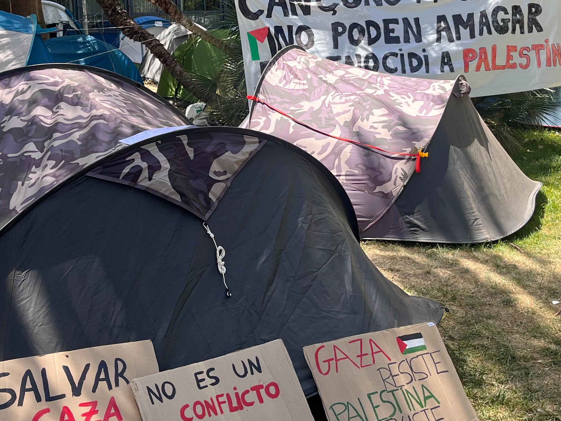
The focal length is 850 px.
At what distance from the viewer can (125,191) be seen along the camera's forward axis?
365 cm

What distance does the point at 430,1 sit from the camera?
8.31 meters

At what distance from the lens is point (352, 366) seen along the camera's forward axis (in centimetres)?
387

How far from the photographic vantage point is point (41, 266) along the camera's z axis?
3.49 meters

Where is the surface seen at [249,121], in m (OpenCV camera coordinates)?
(-0.25, -0.73, 6.90)

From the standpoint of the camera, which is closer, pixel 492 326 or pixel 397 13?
pixel 492 326

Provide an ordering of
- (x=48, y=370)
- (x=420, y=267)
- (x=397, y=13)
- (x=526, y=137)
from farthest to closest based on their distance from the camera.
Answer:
1. (x=526, y=137)
2. (x=397, y=13)
3. (x=420, y=267)
4. (x=48, y=370)

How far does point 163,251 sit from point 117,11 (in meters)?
6.17

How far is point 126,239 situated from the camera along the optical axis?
3.62m

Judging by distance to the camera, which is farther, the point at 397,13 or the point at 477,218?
the point at 397,13

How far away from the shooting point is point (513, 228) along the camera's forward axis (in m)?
6.66

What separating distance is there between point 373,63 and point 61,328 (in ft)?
18.1

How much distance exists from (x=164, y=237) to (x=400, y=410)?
1298mm

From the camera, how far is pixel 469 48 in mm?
8302

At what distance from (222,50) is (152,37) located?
84cm

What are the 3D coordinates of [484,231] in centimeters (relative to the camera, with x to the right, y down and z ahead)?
(156, 16, 649)

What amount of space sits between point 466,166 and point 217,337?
3.42 meters

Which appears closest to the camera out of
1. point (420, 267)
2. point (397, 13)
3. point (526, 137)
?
point (420, 267)

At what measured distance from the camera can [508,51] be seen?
837 cm

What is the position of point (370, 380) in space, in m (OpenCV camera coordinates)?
(0.40, 0.76, 3.87)

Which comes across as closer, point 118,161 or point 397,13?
point 118,161

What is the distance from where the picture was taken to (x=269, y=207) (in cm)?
399

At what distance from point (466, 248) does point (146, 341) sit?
3443 millimetres
